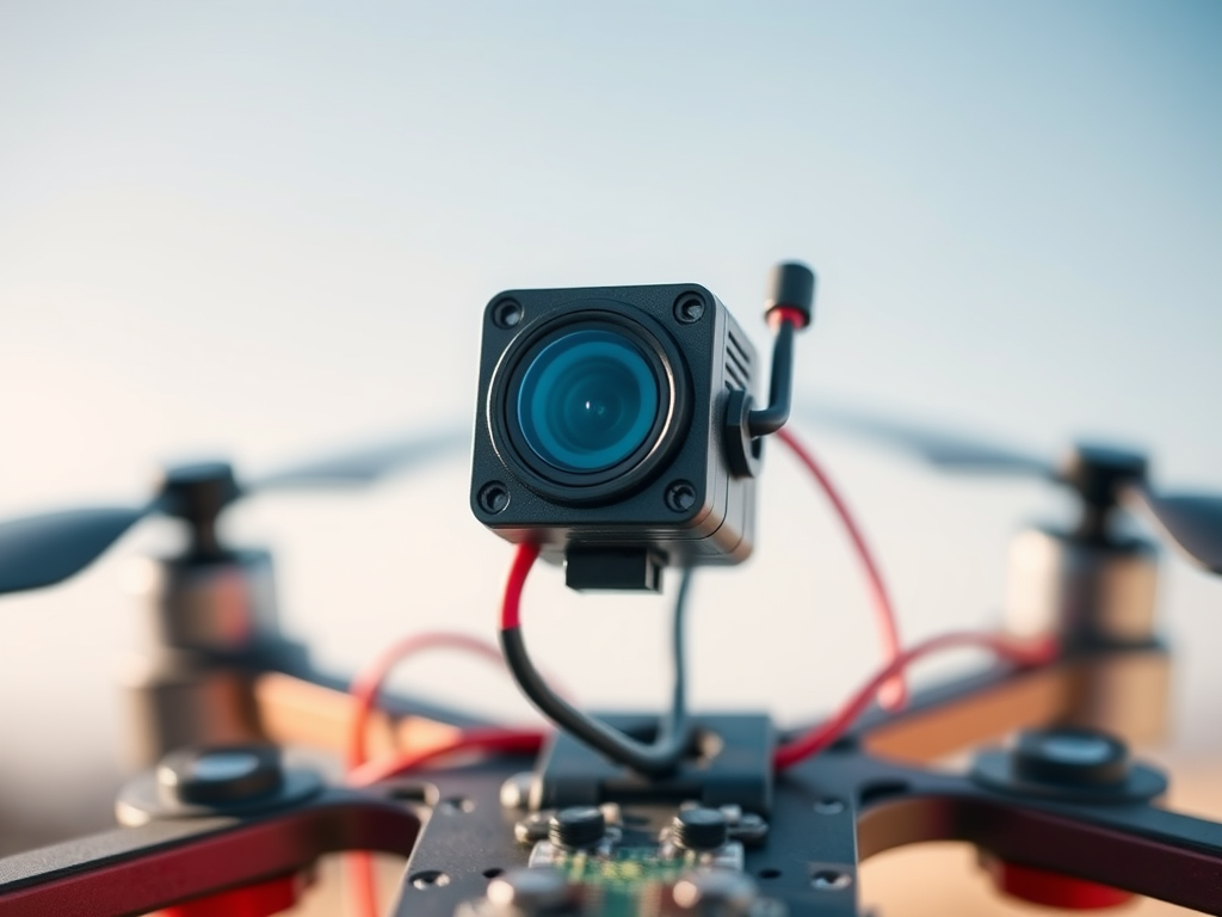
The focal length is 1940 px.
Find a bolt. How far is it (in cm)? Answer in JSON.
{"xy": [220, 774], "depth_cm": 17.7}
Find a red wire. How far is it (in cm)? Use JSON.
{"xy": [898, 668], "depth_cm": 18.8}
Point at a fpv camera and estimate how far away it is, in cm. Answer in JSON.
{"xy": [627, 424], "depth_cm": 15.8}
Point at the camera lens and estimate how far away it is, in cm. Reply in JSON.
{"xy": [588, 401], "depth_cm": 16.0}
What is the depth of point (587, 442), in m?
0.159
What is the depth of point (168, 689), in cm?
21.6
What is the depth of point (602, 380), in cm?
16.0
